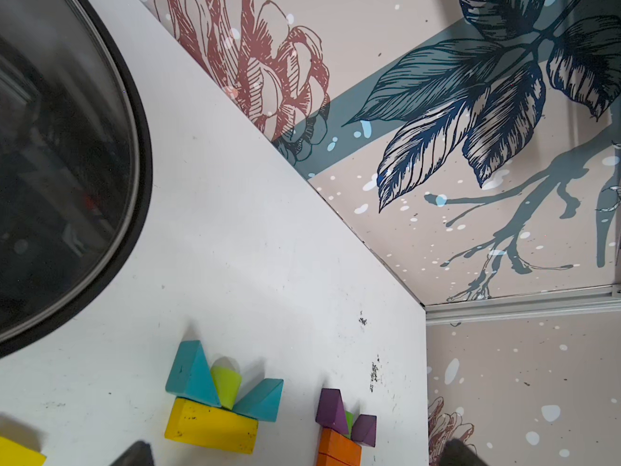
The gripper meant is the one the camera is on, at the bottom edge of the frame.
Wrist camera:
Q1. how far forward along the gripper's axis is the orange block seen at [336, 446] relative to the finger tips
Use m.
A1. Approximately 0.217 meters.

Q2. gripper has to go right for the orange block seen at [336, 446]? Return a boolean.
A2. true

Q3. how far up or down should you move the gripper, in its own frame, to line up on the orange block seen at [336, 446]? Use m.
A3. Down: 0.293 meters.

